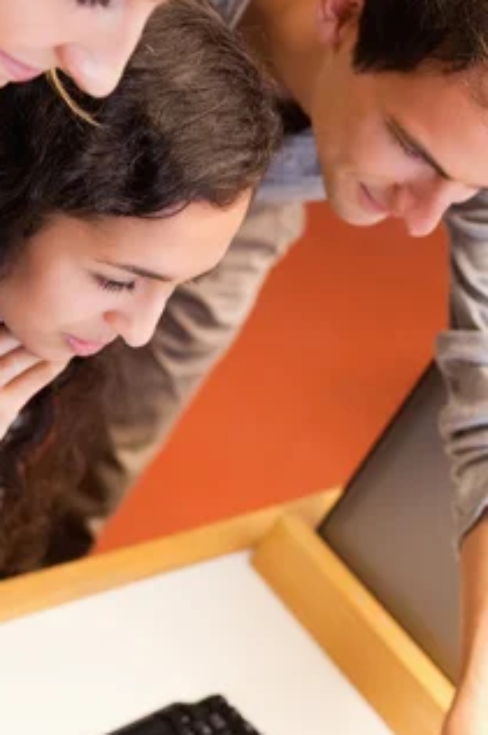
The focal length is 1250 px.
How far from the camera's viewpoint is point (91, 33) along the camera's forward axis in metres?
0.54

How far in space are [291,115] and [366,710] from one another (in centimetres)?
51

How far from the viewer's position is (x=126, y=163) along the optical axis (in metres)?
0.74

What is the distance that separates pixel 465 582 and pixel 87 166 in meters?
0.47

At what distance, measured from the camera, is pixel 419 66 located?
0.87 meters

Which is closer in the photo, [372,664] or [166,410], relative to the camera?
[372,664]

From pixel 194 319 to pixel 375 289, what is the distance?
149 cm

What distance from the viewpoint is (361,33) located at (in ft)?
3.02

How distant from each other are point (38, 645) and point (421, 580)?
349 millimetres

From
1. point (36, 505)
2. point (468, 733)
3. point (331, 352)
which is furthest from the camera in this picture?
point (331, 352)

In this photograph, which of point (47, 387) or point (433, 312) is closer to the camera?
point (47, 387)

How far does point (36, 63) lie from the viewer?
22.0 inches

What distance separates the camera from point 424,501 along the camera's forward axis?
3.62 ft

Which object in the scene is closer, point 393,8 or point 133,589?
point 393,8

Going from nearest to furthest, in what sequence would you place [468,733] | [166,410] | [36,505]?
[468,733] < [36,505] < [166,410]

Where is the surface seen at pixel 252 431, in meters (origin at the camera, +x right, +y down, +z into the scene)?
(0.02, 0.12, 2.36)

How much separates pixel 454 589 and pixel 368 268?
197 cm

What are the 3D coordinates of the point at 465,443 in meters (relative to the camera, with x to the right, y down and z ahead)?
(0.18, 0.06, 1.02)

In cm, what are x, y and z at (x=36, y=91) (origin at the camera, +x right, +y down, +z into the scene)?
(-12, -16, 72)

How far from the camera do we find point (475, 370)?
1.04m

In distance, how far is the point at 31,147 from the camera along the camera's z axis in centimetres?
73

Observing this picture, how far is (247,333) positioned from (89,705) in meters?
1.72

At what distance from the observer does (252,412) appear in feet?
7.89
